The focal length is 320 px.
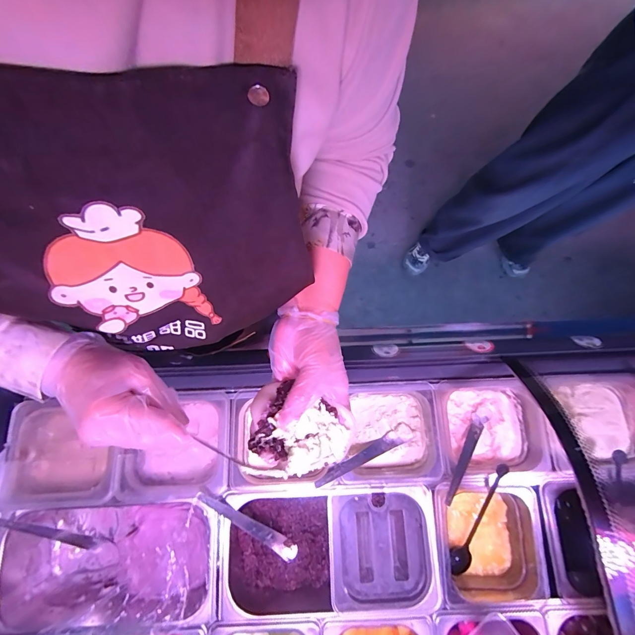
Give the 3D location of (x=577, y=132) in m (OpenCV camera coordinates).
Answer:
(0.599, -0.427, 0.748)

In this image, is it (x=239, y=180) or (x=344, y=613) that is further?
(x=344, y=613)

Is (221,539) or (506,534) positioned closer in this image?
(221,539)

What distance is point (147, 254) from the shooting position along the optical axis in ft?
0.782

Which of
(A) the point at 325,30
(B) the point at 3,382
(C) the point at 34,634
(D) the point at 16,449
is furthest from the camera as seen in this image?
(D) the point at 16,449

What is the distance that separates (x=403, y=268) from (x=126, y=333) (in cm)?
140.5

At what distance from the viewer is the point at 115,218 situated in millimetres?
212

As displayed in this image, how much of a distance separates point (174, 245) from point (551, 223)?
52.67 inches

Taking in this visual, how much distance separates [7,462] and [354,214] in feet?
2.159

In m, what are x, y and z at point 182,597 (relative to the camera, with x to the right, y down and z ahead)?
(-0.200, 0.414, 0.480)

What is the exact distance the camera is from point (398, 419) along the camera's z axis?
0.579 meters

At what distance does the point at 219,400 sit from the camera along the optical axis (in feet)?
1.799

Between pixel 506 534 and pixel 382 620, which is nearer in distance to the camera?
pixel 382 620

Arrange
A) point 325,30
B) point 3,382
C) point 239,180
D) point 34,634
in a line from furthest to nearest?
point 34,634 → point 3,382 → point 239,180 → point 325,30

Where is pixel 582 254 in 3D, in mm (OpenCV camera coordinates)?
(1234, -292, 1510)

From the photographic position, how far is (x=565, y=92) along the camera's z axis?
2.588 feet

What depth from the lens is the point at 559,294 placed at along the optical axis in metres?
1.527

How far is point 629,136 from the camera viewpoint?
646mm

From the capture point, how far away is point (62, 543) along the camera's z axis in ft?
1.876

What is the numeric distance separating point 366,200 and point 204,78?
0.235m

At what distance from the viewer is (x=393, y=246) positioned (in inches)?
62.79

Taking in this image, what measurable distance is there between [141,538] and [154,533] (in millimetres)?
22

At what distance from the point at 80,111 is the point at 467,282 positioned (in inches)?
62.69
